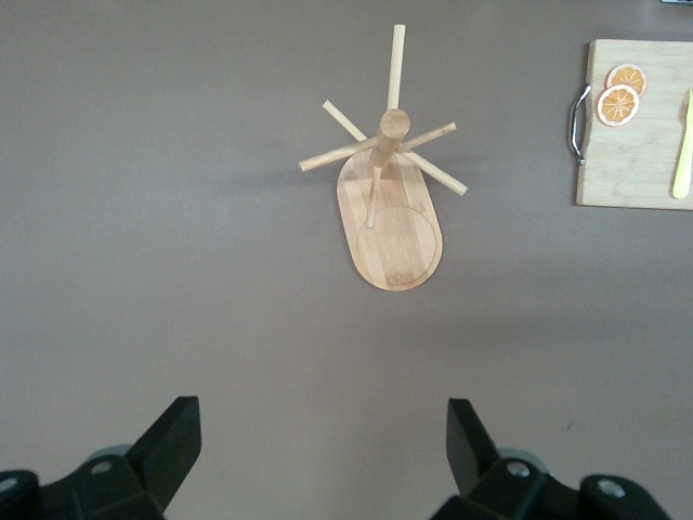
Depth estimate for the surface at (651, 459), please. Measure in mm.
675 mm
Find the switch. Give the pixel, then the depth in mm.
not in frame
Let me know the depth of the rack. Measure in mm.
626 mm
